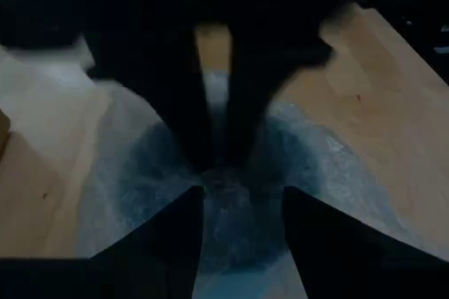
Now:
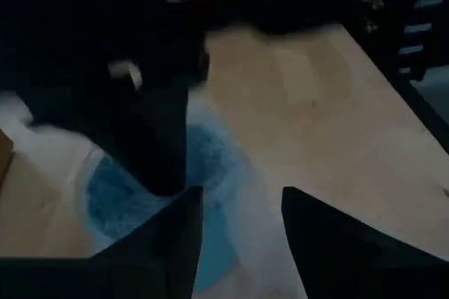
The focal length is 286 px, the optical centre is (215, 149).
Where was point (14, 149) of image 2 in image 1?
[11, 129]
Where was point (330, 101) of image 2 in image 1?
[379, 96]
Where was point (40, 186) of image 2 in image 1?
[42, 174]
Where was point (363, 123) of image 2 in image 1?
[420, 123]
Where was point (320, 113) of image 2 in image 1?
[370, 109]
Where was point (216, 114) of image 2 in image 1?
hidden
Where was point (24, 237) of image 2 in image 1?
[22, 235]
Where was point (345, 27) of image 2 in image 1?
[386, 17]
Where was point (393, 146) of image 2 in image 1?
out of view
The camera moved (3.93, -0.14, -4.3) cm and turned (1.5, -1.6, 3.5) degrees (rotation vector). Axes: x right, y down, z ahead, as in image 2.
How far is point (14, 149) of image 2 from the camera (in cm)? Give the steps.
Match in image 1: (11, 129)
Lens distortion: small
Without the rotation = (11, 129) rotated by (-1.5, 1.6, -3.5) degrees = (22, 149)
Parallax in x = 22 − 14 = 8 px, too small to triangulate
Estimated depth ≈ 34.8 cm
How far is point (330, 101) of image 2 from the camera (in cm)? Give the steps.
Match in image 1: (379, 96)
Lens distortion: small
Without the rotation = (379, 96) rotated by (-1.5, 1.6, -3.5) degrees = (386, 93)
Parallax in x = 386 − 330 = 56 px
Pixels from centre = 386 − 215 = 171 px
Depth = (focal length × move right − pixels from centre × move ahead) ÷ parallax = (286 × 3.93 − 171 × (-4.3)) ÷ 56 = (1123.98 − (-735.3)) ÷ 56 = 1859.28 ÷ 56 = 33.2 cm
